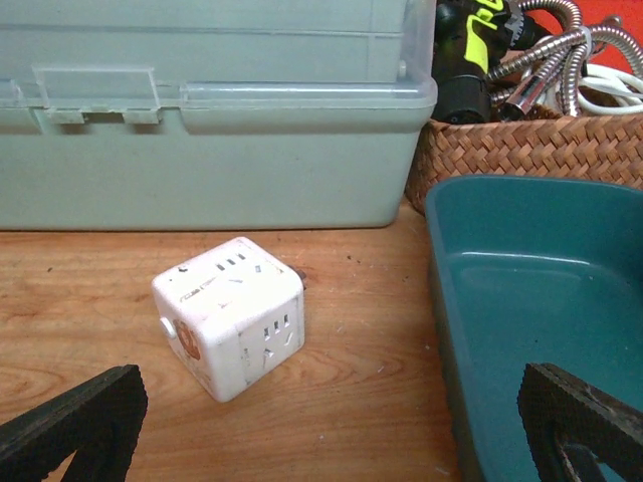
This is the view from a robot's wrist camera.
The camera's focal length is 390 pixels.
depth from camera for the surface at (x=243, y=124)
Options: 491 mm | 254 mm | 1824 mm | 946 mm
254 mm
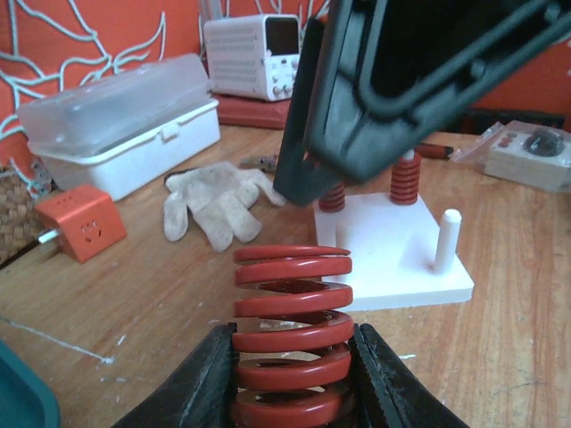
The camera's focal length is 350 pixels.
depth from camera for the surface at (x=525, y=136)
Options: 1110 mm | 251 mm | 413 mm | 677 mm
413 mm
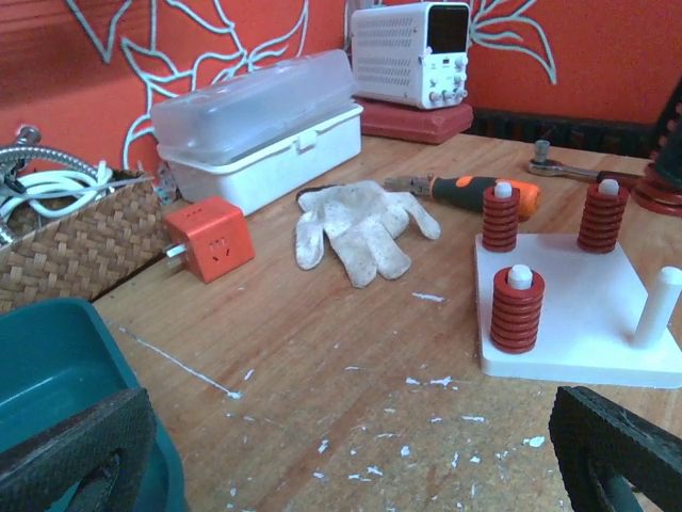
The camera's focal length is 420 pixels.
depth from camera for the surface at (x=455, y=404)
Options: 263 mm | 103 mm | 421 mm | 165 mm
263 mm
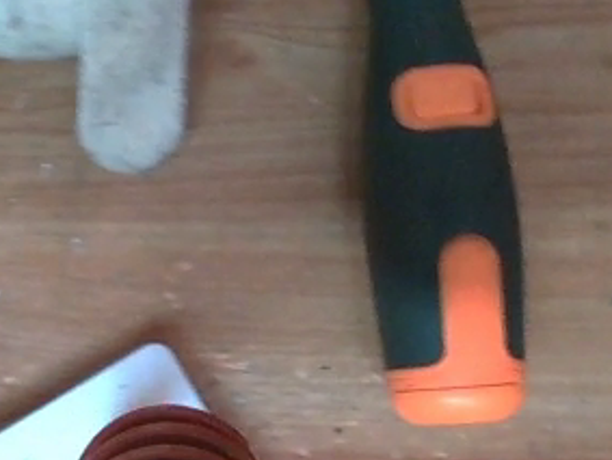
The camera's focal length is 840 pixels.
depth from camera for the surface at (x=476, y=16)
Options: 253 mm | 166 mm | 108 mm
253 mm
